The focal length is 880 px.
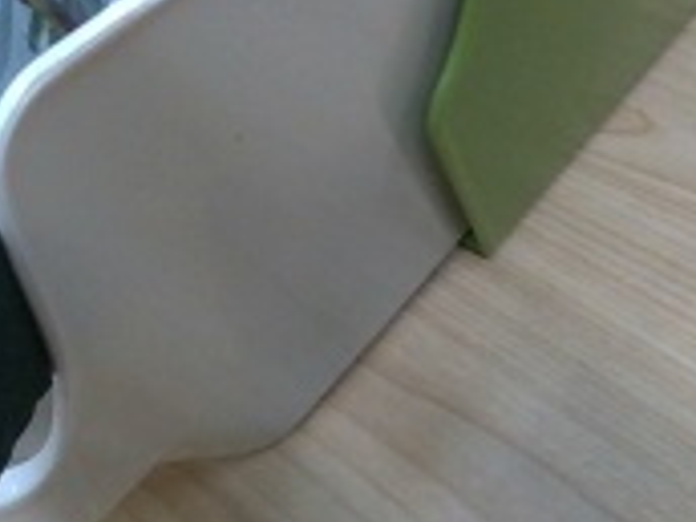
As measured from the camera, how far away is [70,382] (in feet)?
0.305

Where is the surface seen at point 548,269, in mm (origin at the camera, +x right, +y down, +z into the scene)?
(44, 2, 200)

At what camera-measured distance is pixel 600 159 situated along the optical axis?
220 millimetres

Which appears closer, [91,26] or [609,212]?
[91,26]

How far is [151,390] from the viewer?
0.109 metres

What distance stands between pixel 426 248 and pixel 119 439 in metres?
0.087

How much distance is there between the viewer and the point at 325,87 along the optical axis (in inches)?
3.98

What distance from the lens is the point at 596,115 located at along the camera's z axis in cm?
21.3

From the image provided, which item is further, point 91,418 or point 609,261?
point 609,261

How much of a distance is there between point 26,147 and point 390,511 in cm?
11.6

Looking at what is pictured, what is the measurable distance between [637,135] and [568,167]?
0.022 m

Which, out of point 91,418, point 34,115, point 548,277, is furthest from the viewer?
point 548,277

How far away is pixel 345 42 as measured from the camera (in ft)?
0.323

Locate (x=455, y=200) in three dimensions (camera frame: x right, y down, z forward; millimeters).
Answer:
(21, -12, 178)

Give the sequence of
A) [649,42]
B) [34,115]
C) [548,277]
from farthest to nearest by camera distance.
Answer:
[649,42]
[548,277]
[34,115]

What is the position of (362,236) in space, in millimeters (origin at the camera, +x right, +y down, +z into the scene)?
(2, -4, 153)

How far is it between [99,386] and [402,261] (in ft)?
0.285

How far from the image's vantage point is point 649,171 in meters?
0.217

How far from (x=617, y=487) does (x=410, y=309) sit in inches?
2.12

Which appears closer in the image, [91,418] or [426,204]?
[91,418]

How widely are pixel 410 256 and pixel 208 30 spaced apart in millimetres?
100

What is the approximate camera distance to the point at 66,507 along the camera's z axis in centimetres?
11.0

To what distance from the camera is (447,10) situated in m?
0.131
